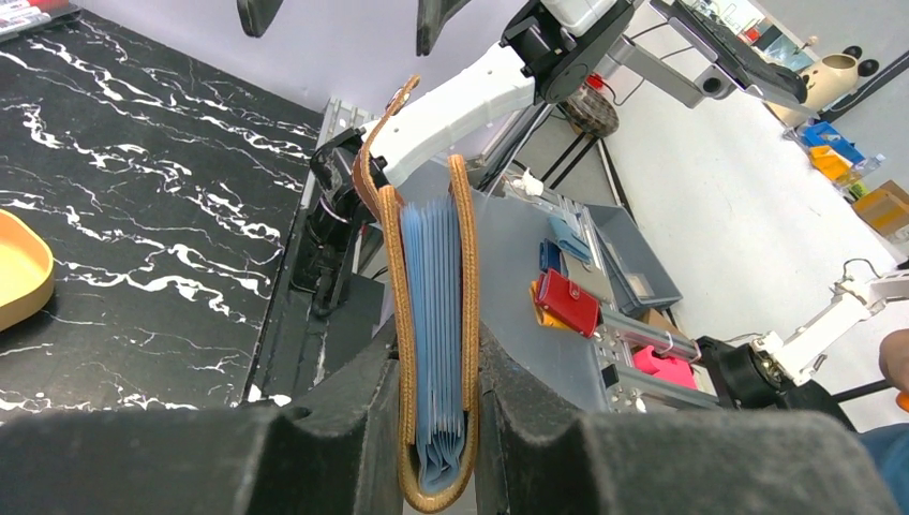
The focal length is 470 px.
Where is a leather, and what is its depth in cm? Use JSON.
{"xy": [563, 299], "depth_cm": 73.6}
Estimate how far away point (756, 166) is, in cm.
241.1
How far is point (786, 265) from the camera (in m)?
2.147
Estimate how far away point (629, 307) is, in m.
2.286
